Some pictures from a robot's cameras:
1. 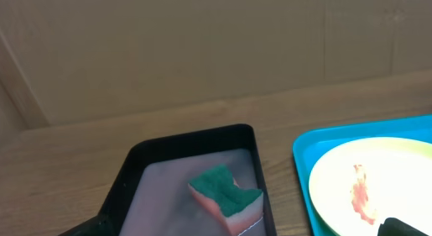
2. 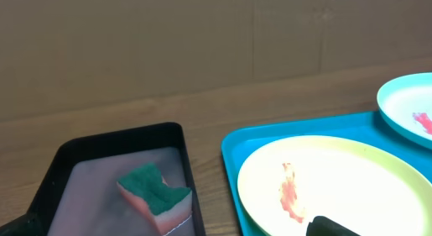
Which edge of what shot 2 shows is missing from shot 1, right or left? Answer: right
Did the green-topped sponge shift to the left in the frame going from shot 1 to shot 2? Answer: yes
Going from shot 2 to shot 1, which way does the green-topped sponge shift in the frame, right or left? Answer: right
